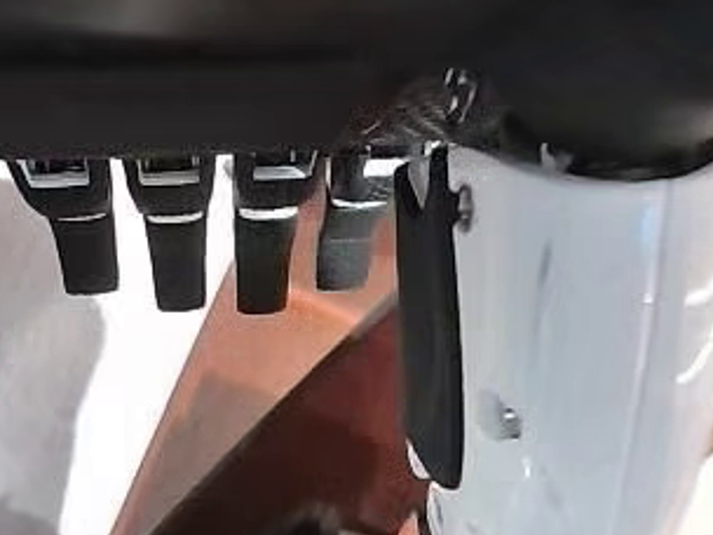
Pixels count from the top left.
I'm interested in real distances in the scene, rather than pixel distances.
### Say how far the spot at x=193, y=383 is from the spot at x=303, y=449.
Looks like 20.6 cm.

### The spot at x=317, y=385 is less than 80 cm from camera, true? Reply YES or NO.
YES

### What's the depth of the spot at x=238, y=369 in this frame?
Roughly 62.0 cm.

